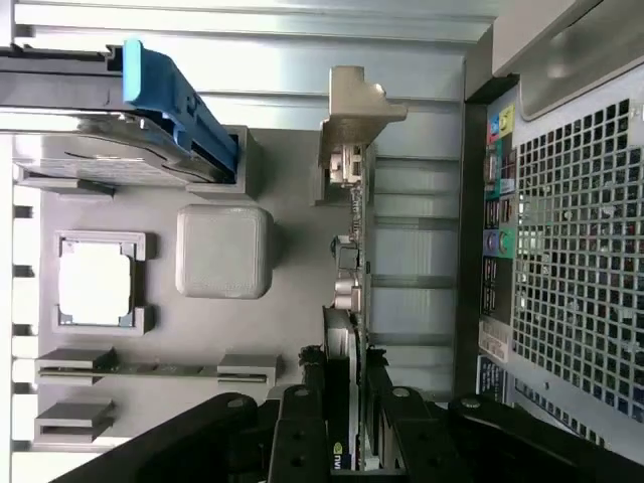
In this picture, how far from the camera is the processor seen at <97, 282>? Roughly is fine. Reply in plain English.
From the viewpoint of this photo, the processor seen at <97, 282> is 24 centimetres away.

Point <527, 404> further away than point <412, 304>?
No

how far between point <461, 312> and the processor seen at <97, 282>
Roughly is fine. Reply in plain English.
Point <461, 312> and the processor seen at <97, 282> are 23 centimetres apart.

What distance is point <461, 312> from the camera at? Roughly is fine. Reply in plain English.
The distance from the camera to point <461, 312> is 25 centimetres.

From where the camera sits, does point <429, 189> lie nearer than point <513, 264>?
No

Could you check which is nearer to the camera, point <353, 358> or point <155, 269>? Reply in plain English.
Looking at point <353, 358> and point <155, 269>, what sits nearer the lens is point <353, 358>.

Estimate the true distance between point <353, 358> and point <155, 269>. Roughly is fine. Reply in plain English.
Measured point to point, point <353, 358> and point <155, 269> are 17 centimetres apart.

Any idea how far point <412, 304> is from point <429, 189>? Roughly is fine. Reply in plain English.
The actual distance between point <412, 304> and point <429, 189> is close to 8 centimetres.

